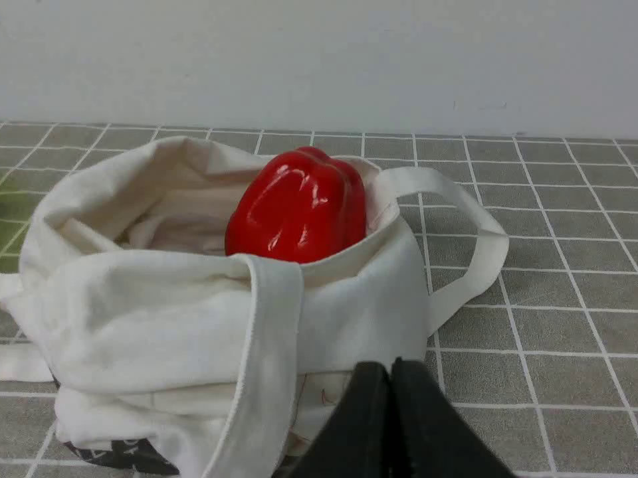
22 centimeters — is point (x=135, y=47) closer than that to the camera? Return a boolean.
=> false
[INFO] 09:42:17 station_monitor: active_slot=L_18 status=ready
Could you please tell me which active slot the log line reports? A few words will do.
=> Active slot L_18
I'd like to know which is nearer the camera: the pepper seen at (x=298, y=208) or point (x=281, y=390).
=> point (x=281, y=390)
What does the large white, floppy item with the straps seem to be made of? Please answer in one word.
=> Fabric
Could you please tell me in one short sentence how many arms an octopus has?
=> An octopus has eight arms.
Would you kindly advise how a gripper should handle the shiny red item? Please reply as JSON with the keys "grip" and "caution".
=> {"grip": "Close gently around its sides from above", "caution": "Avoid squeezing hard or snagging the surrounding cloth"}
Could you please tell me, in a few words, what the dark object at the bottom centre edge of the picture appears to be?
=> The robot's gripper
